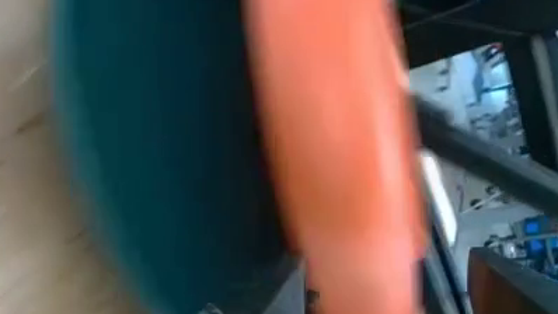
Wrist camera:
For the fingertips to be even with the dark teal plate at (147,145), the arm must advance 0.04 meters.
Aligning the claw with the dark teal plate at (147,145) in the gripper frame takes 0.07 meters left and 0.02 meters up.
